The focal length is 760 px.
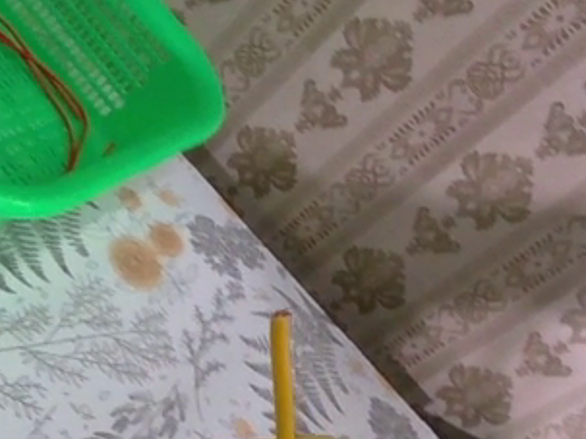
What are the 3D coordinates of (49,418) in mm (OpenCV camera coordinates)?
(-127, 104, 390)

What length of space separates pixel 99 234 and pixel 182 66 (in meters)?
0.129

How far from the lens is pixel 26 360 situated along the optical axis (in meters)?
0.401

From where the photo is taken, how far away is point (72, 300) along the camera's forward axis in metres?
0.448

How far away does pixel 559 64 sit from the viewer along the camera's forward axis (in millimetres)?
551

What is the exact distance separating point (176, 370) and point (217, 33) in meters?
0.299

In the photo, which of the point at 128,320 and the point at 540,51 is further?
the point at 540,51

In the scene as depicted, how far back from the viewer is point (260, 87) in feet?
2.097

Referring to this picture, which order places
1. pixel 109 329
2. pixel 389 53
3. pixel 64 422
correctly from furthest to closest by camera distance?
pixel 389 53 > pixel 109 329 > pixel 64 422

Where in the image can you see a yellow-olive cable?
(283,383)

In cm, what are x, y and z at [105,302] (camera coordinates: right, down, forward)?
(-11.6, 5.1, 46.5)

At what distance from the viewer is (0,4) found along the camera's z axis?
545 millimetres

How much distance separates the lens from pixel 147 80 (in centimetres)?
53.1

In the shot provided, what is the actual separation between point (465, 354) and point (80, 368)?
0.362 metres

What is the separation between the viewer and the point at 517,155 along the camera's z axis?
58.5cm

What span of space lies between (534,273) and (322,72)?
237 mm

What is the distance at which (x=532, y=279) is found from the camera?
617 mm

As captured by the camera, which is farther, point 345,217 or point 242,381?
point 345,217
